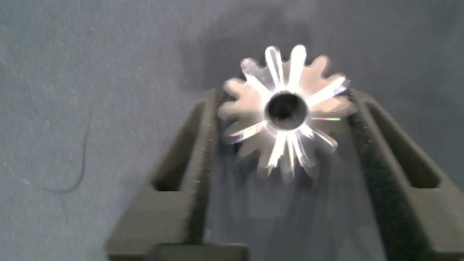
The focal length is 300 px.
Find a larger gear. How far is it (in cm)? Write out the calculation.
Position in the image: (288, 111)
Edges: (245, 156), (328, 58)
Size in pixels = sqrt((328 - 245)^2 + (156 - 58)^2) = 128 px
Real size: about 4.6 cm
Distance = focal length * real size / size in pixels = 300 * 4.6 / 128 = 10.8 cm
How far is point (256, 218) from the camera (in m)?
0.160
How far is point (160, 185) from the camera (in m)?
0.078
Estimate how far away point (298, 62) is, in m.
0.105
